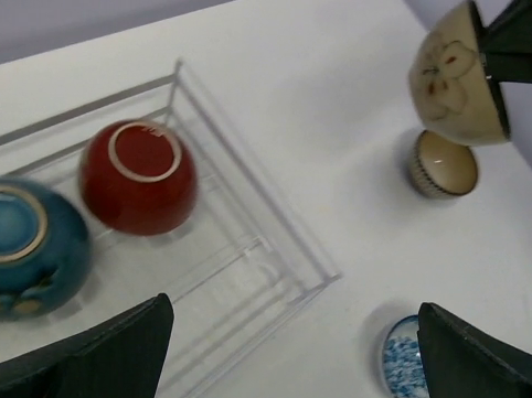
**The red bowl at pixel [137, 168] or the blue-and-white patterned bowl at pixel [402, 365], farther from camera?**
blue-and-white patterned bowl

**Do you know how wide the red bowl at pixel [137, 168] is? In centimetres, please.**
10.2

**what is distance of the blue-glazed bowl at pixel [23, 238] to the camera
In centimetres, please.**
31.9

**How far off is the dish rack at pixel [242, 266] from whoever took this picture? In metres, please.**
0.506

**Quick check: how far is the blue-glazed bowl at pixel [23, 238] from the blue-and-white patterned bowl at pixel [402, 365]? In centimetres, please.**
42.2

